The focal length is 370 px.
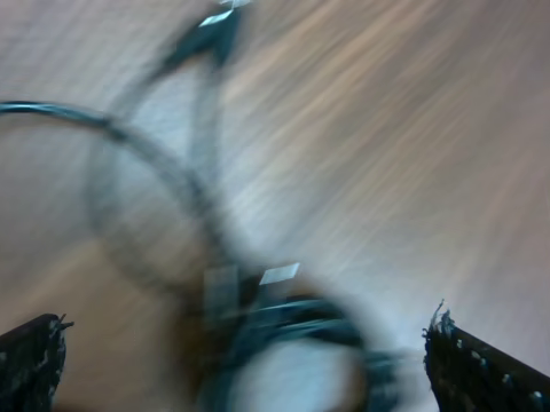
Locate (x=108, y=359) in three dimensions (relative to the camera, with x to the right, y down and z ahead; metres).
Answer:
(-0.080, 0.074, 0.173)

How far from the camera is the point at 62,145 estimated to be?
0.556 ft

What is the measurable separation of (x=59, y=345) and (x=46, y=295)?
0.09m

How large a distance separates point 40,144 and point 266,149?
10.9cm

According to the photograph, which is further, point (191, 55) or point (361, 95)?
point (361, 95)

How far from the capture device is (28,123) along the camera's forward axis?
166mm

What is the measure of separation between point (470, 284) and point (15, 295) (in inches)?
9.50

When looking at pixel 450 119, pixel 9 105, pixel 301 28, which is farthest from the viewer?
pixel 450 119

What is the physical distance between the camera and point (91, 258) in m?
0.17

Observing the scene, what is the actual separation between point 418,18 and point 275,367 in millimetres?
210

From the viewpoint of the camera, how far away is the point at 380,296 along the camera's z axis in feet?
0.69

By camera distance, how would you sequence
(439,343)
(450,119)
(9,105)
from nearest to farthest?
(439,343), (9,105), (450,119)

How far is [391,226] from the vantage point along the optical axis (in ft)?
0.69

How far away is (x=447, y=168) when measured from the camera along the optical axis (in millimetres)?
221

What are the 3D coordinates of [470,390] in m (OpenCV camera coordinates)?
(0.042, 0.040, 0.082)

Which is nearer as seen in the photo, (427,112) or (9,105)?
(9,105)

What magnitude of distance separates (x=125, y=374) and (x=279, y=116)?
0.15 meters

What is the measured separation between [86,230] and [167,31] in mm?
106

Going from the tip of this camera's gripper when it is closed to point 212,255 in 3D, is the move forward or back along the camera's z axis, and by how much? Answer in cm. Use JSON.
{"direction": "forward", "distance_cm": 9.2}

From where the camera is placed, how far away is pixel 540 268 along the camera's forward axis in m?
0.24

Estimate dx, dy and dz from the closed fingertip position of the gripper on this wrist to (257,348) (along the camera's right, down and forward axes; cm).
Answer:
(-0.2, 4.0, 9.7)

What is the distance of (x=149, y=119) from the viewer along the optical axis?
0.18m

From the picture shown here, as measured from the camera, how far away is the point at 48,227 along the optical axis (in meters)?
0.17

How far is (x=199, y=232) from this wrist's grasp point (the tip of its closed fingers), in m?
0.10

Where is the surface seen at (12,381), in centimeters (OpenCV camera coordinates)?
(-5.4, 3.6, 7.2)

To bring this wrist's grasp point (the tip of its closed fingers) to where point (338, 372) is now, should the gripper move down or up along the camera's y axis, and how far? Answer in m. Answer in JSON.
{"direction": "down", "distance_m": 0.056}
